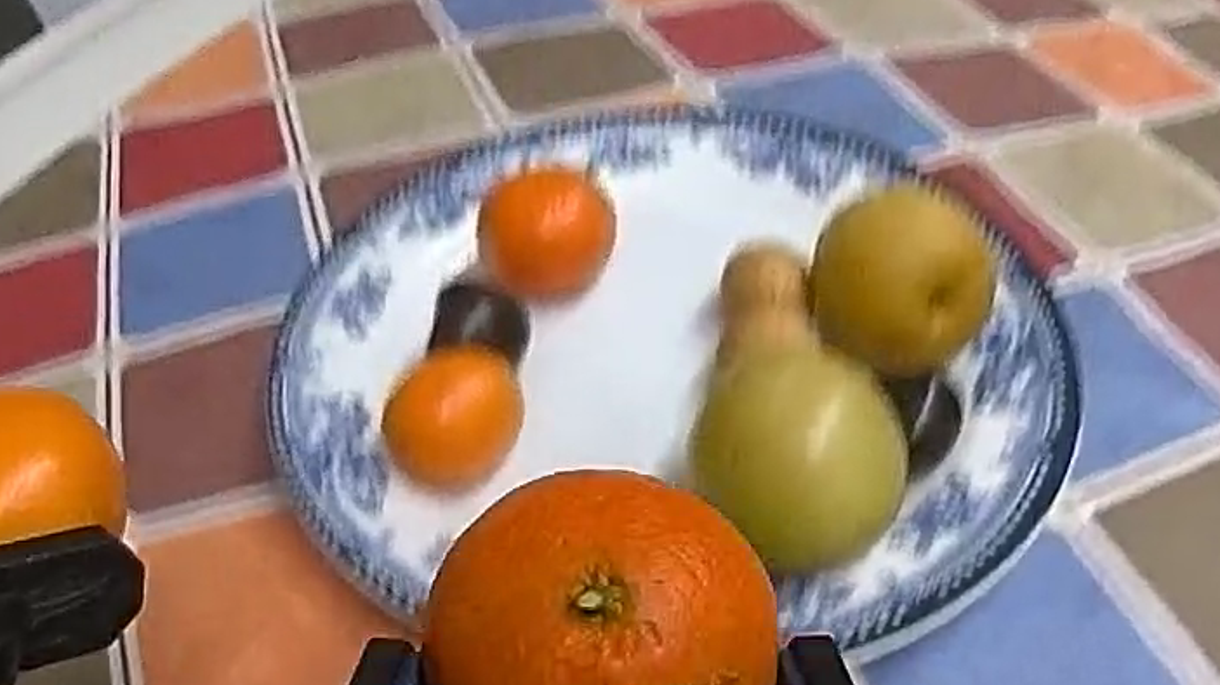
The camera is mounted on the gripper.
Prompt: The tangerine at <26, 465> or the larger orange at <596, 637>, which one's closer?
Response: The larger orange.

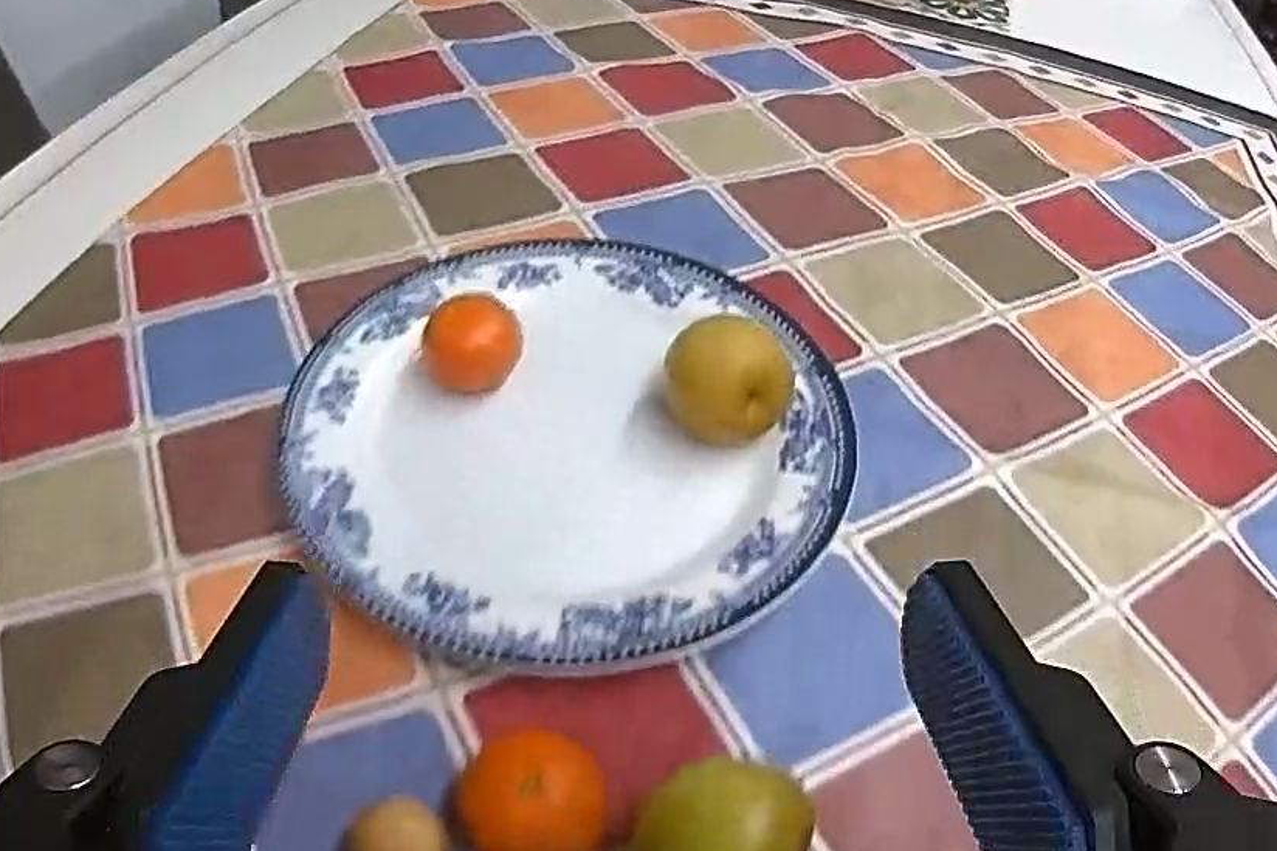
Prompt: The green apple at <726, 830> or the blue-rimmed white plate at <544, 521>, which one's closer?
Response: The green apple.

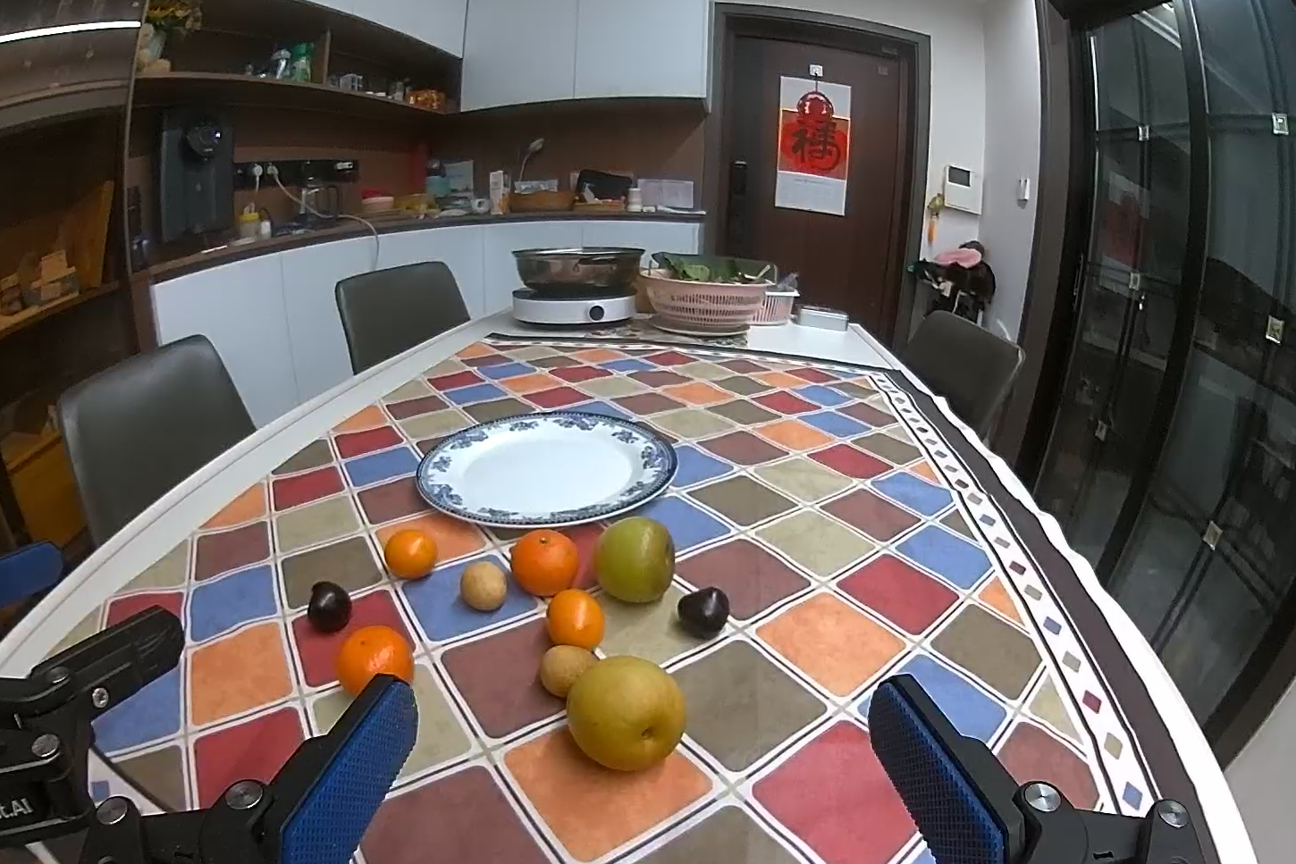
Prompt: The smaller orange at <572, 618> or the blue-and-white plate at <547, 469>, which one's closer?
Response: The smaller orange.

